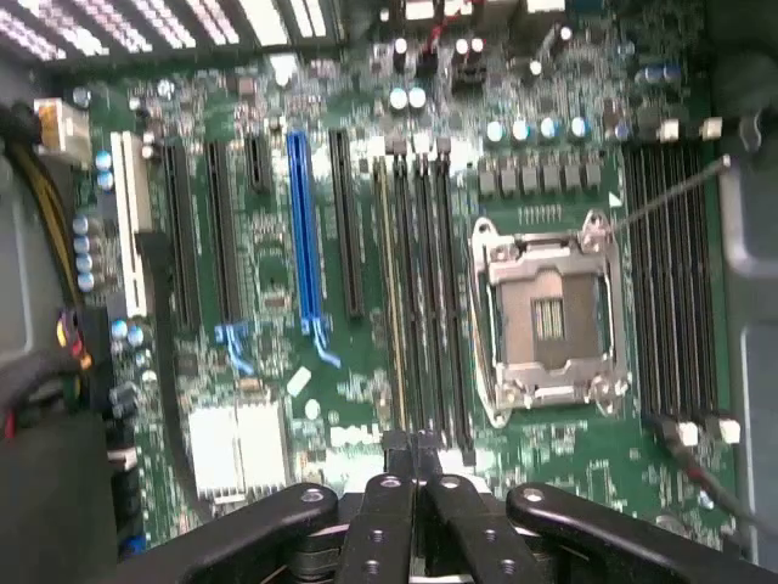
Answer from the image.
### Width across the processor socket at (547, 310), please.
7.5 cm.

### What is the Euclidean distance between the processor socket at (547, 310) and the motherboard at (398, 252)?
8.0 cm.

